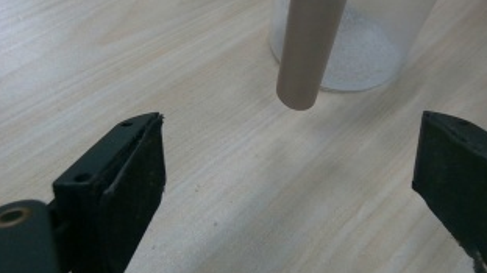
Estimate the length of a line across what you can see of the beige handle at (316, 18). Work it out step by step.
True size ≈ 1.8 cm
Edges: (289, 8), (337, 26)
Size in pixels = √((337 − 289)² + (26 − 8)²) = 51 px
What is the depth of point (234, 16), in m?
0.215
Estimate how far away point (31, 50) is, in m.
0.188
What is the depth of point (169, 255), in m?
0.127
